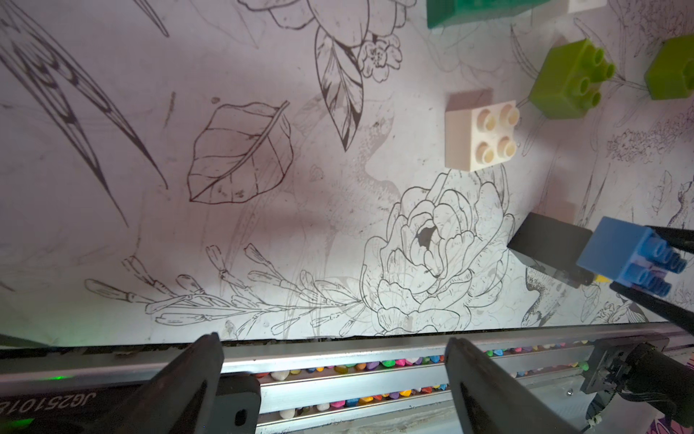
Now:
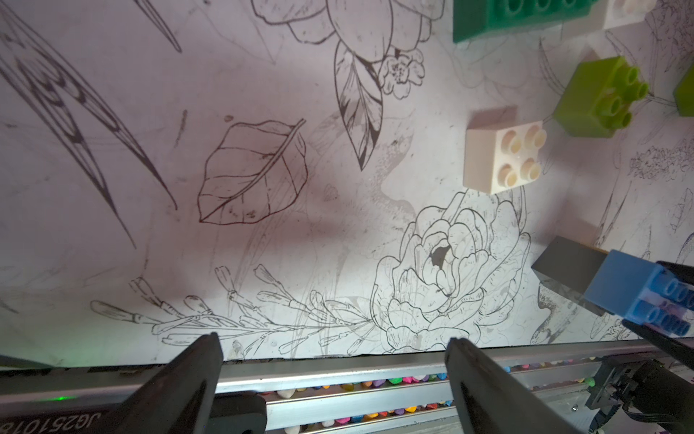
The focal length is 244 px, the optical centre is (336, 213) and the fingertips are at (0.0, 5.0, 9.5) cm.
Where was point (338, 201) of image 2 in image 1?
[323, 181]
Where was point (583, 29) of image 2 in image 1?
[550, 15]
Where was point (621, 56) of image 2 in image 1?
[589, 40]
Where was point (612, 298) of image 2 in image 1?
[604, 263]
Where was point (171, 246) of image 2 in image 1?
[162, 225]
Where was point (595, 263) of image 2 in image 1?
[583, 238]
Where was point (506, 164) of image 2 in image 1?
[483, 142]
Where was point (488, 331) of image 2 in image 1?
[479, 313]
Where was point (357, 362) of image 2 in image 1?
[350, 345]
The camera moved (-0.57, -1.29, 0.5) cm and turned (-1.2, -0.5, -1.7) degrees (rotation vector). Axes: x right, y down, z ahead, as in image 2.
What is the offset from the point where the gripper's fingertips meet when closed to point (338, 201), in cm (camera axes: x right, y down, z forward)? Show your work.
Match in image 1: (323, 181)
Lens distortion: small, but non-square pixels can throw off triangulation
Depth by eye ≈ 12.4 cm
Right of the camera = (x − centre x) × depth ÷ focal length = (338 − 336) × 12.4 ÷ 244 = 0.1 cm
Down from the camera = (y − centre y) × depth ÷ focal length = (201 − 213) × 12.4 ÷ 244 = -0.6 cm
Offset = (right, down, depth) − fingertips = (0.1, -0.6, 12.4) − (0.0, 5.0, 9.5) = (0.1, -5.6, 2.9) cm
Between the fingers? no
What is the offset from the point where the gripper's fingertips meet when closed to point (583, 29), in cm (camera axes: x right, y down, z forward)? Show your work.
Match in image 1: (550, 15)
Lens distortion: small
Corrected for the turn = (550, 15) rotated by (1.2, 0.5, 1.7) degrees = (564, 11)
Disparity in x = 564 − 583 = -19 px
Pixels from centre = 564 − 336 = 228 px
Depth = (focal length × move right − pixels from centre × move ahead) ÷ disparity = (244 × (-0.57) − 228 × 0.5) ÷ (-19) = (-139.08 − 114) ÷ (-19) = -253.08 ÷ (-19) = 13.3 cm
Right of the camera ≈ 13.5 cm
Down from the camera ≈ -9.4 cm
Offset = (right, down, depth) − fingertips = (13.5, -9.4, 13.3) − (0.0, 5.0, 9.5) = (13.5, -14.4, 3.8) cm
Between the fingers? no
